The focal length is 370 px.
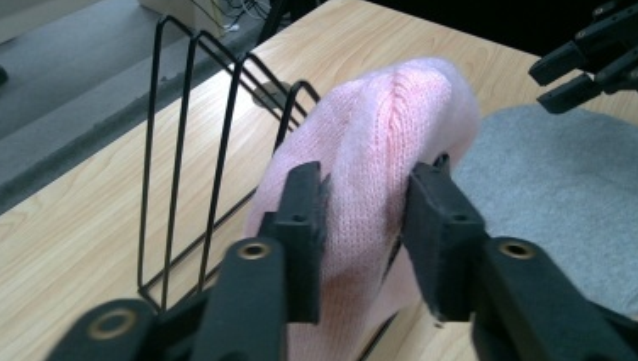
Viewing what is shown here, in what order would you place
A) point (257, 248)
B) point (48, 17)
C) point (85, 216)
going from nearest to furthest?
point (257, 248) → point (85, 216) → point (48, 17)

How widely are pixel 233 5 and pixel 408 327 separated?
181.9 cm

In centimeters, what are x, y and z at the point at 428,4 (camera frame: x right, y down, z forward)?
(38.8, -62.5, 127.6)

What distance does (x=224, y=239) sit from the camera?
305mm

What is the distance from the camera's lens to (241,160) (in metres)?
0.360

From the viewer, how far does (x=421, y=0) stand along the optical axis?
4.210 ft

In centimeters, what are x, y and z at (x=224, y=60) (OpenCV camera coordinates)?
(-38.7, -49.7, 151.1)

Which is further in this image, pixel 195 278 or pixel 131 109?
pixel 131 109

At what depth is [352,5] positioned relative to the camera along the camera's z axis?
0.539 metres

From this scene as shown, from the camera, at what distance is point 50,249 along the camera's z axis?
0.306 meters

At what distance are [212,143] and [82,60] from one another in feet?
4.839

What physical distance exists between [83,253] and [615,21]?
0.463m

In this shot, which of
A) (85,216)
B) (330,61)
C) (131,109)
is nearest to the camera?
(85,216)

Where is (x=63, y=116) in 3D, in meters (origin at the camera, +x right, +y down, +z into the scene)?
(-0.890, -0.225, 1.289)

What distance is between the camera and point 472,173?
1.091ft

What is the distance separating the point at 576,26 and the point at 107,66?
1.655 meters

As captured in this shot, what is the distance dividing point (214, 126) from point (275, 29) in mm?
1064

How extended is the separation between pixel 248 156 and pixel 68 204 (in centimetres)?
16.5

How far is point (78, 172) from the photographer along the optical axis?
0.358m

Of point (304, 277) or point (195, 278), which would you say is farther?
point (195, 278)

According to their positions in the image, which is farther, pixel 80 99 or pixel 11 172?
pixel 80 99

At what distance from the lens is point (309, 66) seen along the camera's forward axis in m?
0.449

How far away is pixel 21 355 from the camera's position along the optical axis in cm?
25.7
